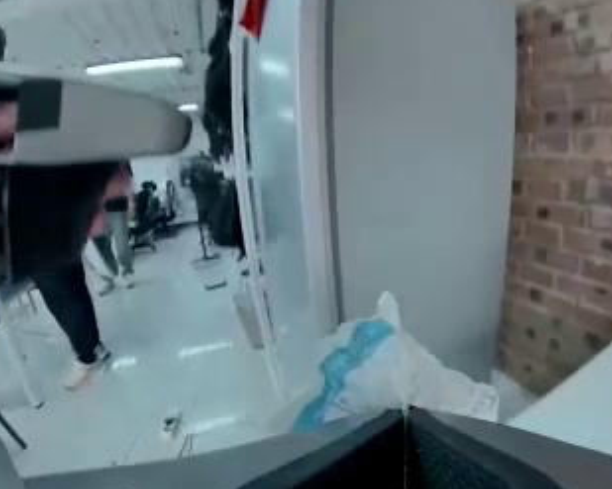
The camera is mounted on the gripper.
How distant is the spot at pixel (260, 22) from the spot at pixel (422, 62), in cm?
35.0 centimetres.

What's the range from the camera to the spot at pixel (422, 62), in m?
0.475 metres.

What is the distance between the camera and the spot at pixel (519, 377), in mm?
699 millimetres.

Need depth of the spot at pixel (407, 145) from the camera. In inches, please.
19.7 inches.

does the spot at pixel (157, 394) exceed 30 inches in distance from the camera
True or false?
True.

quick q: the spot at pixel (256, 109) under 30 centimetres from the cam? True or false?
False.

